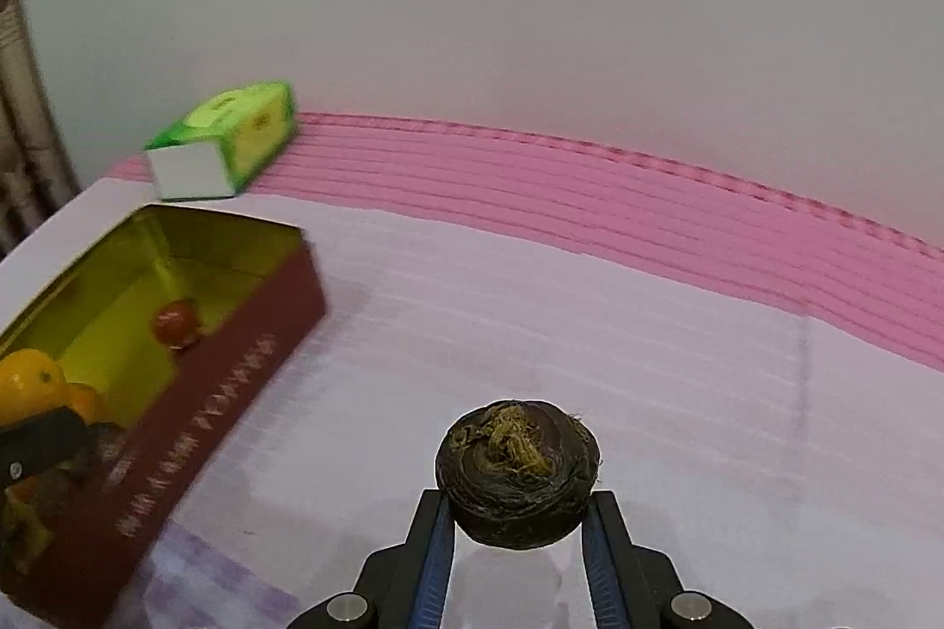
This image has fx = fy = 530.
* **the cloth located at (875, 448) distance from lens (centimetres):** 22.9
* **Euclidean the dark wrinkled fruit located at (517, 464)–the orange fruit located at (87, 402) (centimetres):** 24.3
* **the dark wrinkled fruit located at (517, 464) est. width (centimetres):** 3.5
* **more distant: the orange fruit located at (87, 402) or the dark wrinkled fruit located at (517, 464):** orange fruit
